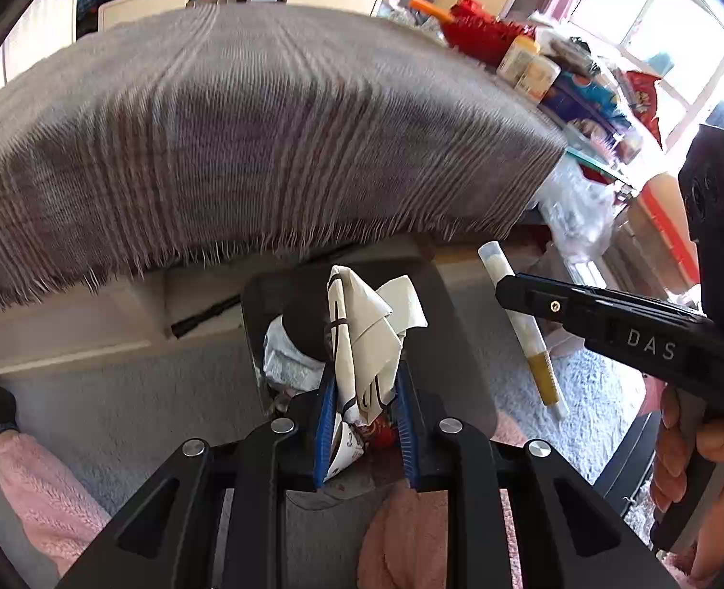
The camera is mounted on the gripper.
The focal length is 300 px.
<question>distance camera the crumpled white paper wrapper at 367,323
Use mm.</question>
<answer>Looks like 110 mm.</answer>
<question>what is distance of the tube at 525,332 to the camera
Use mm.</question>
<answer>Looks like 142 mm.</answer>
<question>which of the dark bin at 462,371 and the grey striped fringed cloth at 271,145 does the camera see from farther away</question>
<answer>The dark bin, I'd say.</answer>
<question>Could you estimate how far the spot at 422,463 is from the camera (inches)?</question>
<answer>I'd say 2.6 in.</answer>
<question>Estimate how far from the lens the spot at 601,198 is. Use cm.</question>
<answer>About 31.7 cm from the camera.</answer>
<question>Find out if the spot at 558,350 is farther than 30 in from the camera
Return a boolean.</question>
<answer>False</answer>
